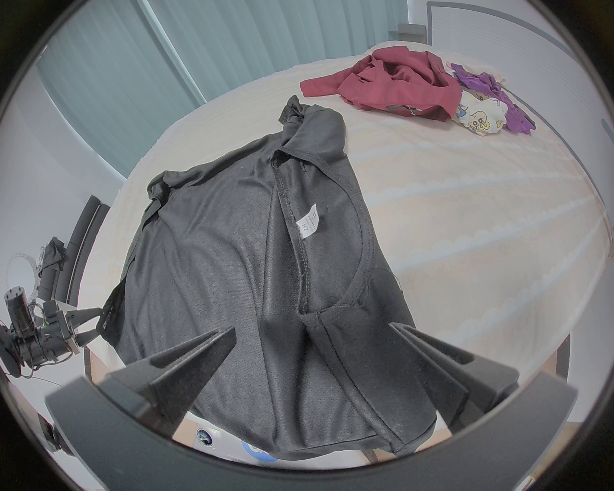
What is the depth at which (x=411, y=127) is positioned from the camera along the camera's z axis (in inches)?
8.12

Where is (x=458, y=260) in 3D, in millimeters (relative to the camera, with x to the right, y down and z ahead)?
(143, 14, 121)

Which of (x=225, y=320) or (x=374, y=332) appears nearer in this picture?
(x=374, y=332)

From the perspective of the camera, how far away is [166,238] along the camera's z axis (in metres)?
0.226

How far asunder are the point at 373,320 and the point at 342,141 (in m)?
0.225

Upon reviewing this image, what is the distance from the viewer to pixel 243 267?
0.548 ft

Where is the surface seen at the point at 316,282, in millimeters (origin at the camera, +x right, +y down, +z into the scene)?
(9, 32, 142)

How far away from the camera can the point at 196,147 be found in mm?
384

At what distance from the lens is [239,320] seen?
142 mm

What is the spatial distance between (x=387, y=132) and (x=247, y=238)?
0.847 feet

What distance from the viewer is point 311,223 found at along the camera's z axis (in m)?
0.169

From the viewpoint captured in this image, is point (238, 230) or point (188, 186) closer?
point (238, 230)

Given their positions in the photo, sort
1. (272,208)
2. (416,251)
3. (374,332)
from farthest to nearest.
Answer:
(272,208), (416,251), (374,332)

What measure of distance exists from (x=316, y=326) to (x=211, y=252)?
0.150m

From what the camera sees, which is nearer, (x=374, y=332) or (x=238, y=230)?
(x=374, y=332)

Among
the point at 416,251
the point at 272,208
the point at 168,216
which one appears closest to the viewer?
the point at 416,251

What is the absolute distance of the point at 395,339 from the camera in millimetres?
79

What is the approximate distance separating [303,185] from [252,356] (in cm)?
18.8

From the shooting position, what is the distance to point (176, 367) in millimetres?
43

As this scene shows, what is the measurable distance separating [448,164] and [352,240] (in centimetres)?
18.0

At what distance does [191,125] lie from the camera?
0.573m

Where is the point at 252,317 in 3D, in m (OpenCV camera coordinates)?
(-0.049, 0.066, 0.141)

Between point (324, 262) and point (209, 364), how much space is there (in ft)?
0.376
